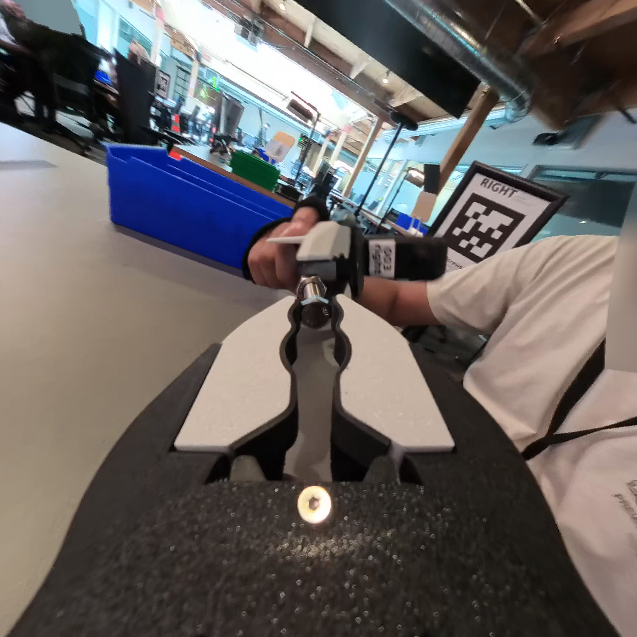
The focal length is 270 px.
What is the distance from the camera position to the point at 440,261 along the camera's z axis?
0.253 metres

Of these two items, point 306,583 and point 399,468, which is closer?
point 306,583

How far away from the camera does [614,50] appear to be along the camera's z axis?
2812mm

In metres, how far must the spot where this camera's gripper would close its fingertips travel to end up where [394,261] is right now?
0.165

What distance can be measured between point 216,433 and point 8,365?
0.212 m

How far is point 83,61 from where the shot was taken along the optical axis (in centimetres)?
246.8

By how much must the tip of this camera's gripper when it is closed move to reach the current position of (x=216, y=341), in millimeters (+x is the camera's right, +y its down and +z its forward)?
(-108, 34, 142)

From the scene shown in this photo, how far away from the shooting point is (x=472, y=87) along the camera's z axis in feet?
11.376

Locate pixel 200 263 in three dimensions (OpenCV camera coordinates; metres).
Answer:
(-0.184, -0.086, 0.417)

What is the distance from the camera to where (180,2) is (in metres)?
4.828

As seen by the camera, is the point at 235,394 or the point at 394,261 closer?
the point at 235,394

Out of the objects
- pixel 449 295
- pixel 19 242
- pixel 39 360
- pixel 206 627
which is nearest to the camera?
pixel 206 627

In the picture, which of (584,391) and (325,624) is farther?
(584,391)

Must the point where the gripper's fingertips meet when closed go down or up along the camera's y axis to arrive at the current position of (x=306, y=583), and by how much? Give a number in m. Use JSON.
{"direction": "down", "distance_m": 0.049}

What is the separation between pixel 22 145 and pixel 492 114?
519.8 centimetres

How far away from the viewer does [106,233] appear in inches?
14.59

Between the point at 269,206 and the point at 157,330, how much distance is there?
16.54 inches

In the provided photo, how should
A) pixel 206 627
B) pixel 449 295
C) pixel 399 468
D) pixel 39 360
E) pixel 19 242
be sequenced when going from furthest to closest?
pixel 449 295 > pixel 19 242 > pixel 39 360 > pixel 399 468 > pixel 206 627

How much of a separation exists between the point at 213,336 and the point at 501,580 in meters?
0.285

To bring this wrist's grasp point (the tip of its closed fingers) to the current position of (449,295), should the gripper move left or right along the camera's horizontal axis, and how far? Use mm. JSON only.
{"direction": "right", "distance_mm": 222}

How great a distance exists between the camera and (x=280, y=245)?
0.777 ft

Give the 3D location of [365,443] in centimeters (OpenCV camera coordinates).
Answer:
(1.2, 3.2, 6.7)

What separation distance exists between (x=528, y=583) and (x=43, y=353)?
0.278m

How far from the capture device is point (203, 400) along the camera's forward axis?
2.89 inches

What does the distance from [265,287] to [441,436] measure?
0.406 metres

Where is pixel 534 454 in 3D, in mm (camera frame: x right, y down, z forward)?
(265, 166, 328)

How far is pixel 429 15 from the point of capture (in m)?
2.693
